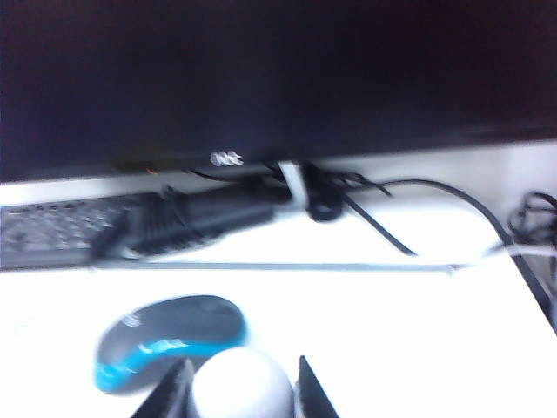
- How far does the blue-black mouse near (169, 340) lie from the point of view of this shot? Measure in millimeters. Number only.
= 233
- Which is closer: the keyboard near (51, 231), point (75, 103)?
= point (75, 103)
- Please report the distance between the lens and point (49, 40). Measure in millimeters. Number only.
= 320
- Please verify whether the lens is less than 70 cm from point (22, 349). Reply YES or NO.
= YES.
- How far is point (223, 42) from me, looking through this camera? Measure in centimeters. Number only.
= 29.4
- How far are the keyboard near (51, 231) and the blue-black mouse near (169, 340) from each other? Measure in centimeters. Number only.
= 25.7
